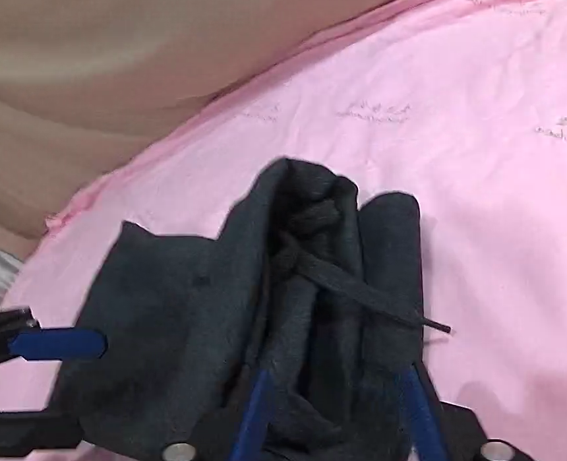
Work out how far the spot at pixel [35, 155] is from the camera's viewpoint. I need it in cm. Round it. 71 cm
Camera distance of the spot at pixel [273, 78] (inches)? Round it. 23 in
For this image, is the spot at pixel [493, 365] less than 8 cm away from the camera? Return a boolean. false
